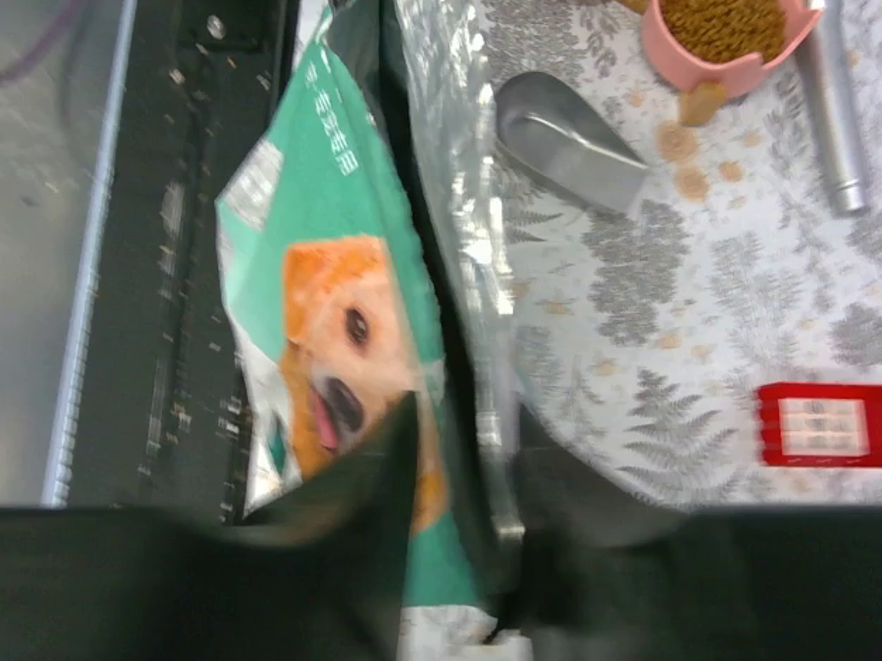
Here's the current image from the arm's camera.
What does the metal scoop measure across? Round it. -> 7cm.
how big is the metal scoop lengthwise
Round it. -> 14cm.
Estimate how far the pink bowl near (686, 72) lies from the metal scoop near (562, 143) in the physical scene. Round it. -> 12cm.
What's the camera's distance to the pink bowl near (686, 72)? Round it. -> 51cm.
How far off is the metal scoop from whoever took this picture? Round it. -> 51cm.
